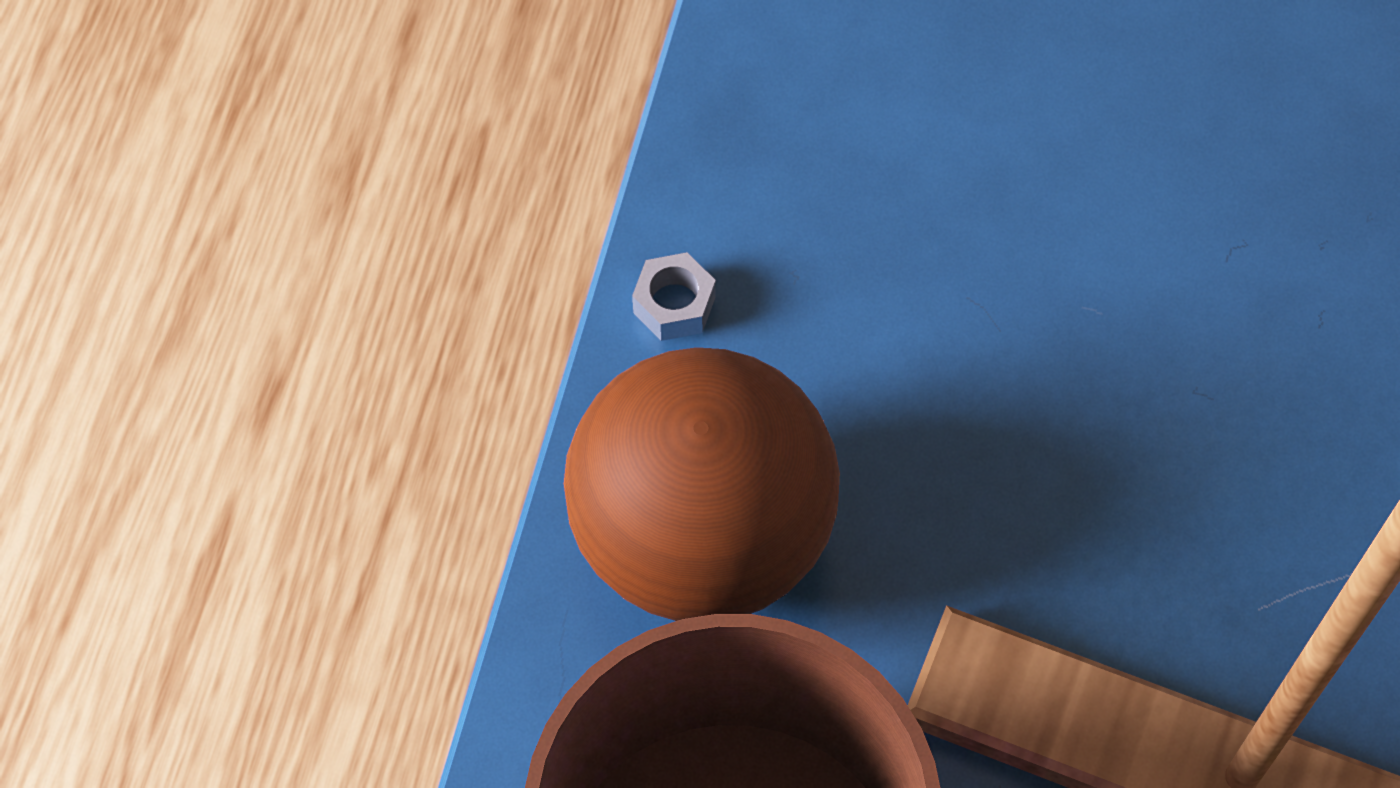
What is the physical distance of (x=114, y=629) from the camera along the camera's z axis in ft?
4.85

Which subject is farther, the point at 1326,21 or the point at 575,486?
the point at 1326,21

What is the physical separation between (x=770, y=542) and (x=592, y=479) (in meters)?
0.04

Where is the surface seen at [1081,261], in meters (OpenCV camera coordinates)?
(0.102, -0.035, 0.663)

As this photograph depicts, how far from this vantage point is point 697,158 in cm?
67.7

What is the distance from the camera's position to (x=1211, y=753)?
59.3 cm

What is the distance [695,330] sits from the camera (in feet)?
2.14

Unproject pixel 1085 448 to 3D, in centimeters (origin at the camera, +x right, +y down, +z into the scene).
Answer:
(10.0, 1.4, 64.0)

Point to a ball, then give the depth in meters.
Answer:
(701,484), 0.567 meters

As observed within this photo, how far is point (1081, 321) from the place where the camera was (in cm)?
65.5

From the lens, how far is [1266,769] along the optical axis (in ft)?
1.88

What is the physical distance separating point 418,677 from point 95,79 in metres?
0.48

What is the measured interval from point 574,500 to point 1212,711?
0.531ft

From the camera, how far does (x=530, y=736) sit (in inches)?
23.95

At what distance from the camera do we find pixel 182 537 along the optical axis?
1.50 metres

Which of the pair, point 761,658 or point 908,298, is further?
point 908,298

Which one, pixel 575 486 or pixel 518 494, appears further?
pixel 518 494

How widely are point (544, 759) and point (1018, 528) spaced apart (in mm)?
159
